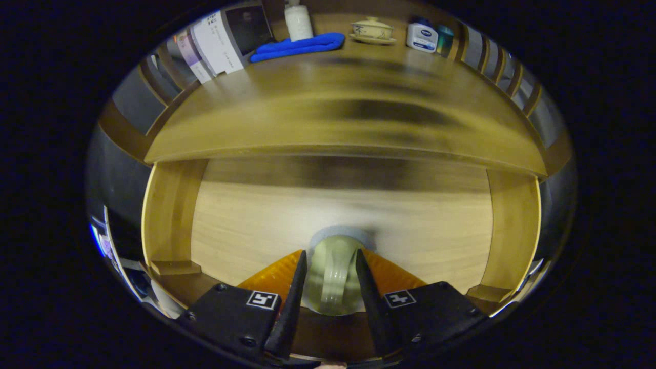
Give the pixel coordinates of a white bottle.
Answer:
[299,22]

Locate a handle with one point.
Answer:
[334,274]

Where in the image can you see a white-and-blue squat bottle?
[422, 35]

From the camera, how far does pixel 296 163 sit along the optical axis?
0.219 m

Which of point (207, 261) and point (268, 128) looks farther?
point (207, 261)

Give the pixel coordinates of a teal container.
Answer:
(445, 40)

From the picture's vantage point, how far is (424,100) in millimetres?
101

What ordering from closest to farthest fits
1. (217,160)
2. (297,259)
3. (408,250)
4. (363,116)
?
(363,116) → (297,259) → (408,250) → (217,160)

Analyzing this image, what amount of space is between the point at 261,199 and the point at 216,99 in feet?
0.533

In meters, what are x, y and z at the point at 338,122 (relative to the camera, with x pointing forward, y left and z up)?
(0.095, -0.004, 0.046)

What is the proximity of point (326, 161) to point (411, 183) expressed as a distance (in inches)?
4.61

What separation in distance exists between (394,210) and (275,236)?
0.485 feet

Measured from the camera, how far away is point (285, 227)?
0.621 feet

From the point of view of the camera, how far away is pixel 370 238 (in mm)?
175

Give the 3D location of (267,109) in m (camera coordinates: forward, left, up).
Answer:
(0.105, 0.049, 0.067)

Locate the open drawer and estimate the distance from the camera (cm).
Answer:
[256,226], 19.2 cm

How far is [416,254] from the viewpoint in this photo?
16.4 centimetres

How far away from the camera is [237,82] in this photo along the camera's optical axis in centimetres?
13.6

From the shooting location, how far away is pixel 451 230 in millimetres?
169

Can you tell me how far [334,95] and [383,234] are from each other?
168mm

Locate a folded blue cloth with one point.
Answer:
(300, 46)

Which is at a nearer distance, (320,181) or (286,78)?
(286,78)

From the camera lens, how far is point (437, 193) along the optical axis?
0.188 metres
